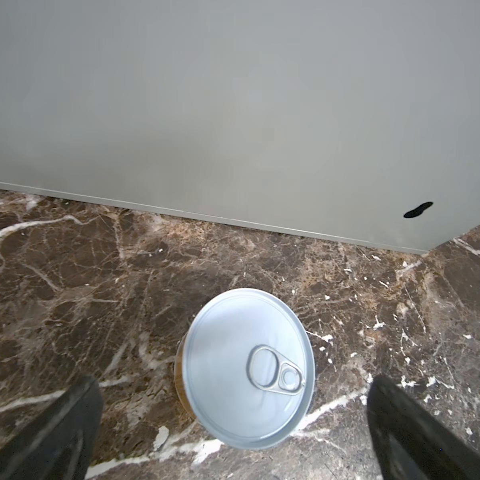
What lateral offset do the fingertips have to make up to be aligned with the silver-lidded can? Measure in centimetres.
0.8 centimeters right.
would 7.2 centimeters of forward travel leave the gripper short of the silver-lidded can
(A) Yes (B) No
B
